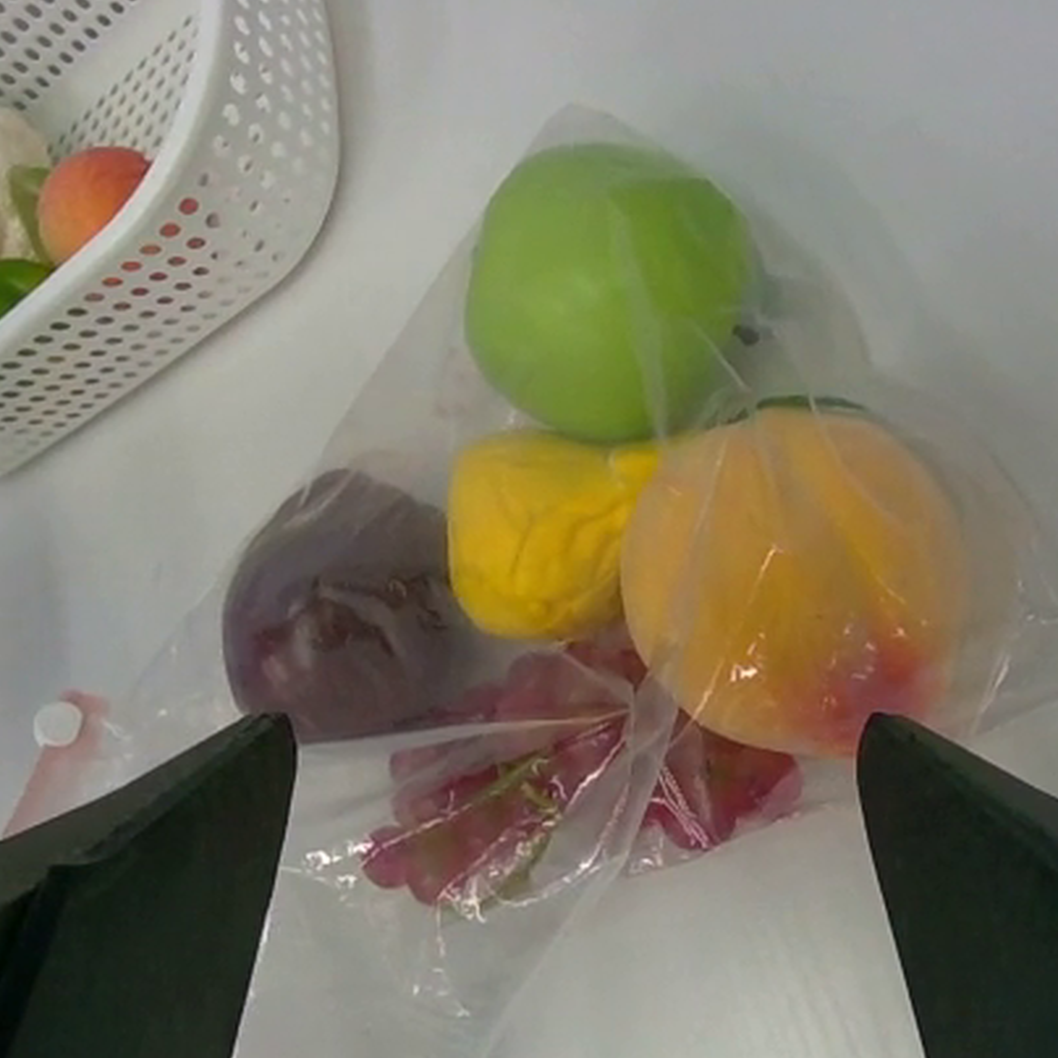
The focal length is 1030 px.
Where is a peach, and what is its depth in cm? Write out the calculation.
Position in the image: (87, 189)
Edge pixels: (40, 236), (125, 150)
Apparent span = √((125 - 40)² + (236 - 150)²) = 121 px
Physical span ≈ 5.0 cm
Depth = focal length · physical span / apparent span = 1030 · 5.0 / 121 = 42.6 cm
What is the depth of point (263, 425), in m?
0.426
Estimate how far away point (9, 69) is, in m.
0.529
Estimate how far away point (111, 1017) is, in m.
0.094
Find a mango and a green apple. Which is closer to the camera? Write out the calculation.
Mango: at (792, 559), depth ≈ 20.9 cm
Green apple: at (611, 276), depth ≈ 24.9 cm
Depths: 20.9 < 24.9
Closer to the camera: mango
